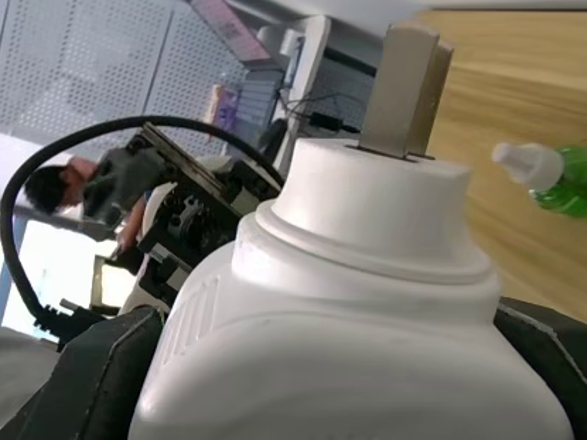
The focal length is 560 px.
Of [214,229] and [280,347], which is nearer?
[280,347]

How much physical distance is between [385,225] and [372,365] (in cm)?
1.6

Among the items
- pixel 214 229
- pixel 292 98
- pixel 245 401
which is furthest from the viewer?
pixel 292 98

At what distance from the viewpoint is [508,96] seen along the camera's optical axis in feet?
1.553

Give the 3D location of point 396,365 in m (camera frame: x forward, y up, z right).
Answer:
(0.062, -0.017, 0.012)

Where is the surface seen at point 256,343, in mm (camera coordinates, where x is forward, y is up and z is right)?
(61, -14, -4)

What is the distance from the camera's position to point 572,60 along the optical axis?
42.2 cm

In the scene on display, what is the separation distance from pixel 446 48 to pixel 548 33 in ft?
1.431

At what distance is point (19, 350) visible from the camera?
0.760m

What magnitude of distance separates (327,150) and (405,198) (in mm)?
11

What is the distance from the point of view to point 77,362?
71 millimetres

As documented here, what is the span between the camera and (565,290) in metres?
0.369

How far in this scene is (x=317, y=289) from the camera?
6.5cm

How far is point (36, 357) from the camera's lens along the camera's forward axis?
757mm

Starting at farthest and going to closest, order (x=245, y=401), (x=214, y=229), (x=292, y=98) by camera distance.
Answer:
(x=292, y=98)
(x=214, y=229)
(x=245, y=401)

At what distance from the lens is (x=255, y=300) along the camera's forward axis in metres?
0.068

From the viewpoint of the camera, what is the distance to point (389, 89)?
2.93 inches

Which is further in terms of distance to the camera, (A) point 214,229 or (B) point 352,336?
(A) point 214,229

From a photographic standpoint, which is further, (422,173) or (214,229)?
(214,229)

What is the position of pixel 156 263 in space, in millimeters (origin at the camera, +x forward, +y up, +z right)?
(209, -17, -52)

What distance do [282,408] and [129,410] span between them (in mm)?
23

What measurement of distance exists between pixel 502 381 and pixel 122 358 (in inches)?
1.90
